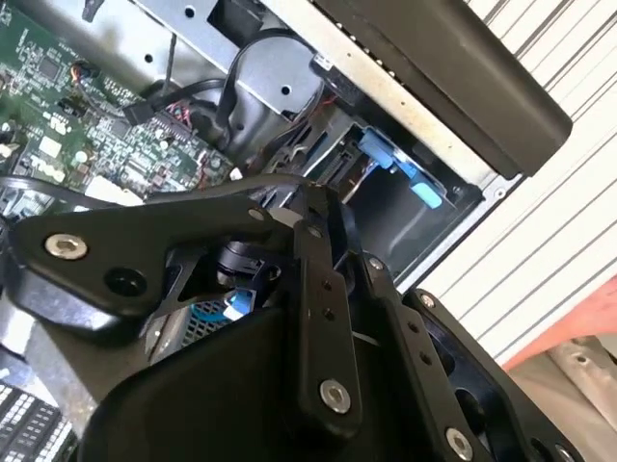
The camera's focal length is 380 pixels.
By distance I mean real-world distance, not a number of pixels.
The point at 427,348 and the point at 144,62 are 29.0 centimeters apart.
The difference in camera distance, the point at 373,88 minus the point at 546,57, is -15.7 centimeters.
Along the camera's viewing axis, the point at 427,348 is 8.6 centimeters out.
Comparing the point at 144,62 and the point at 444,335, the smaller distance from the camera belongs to the point at 444,335.
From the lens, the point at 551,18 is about 29.2 centimeters away.
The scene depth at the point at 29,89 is 27.3 centimeters.
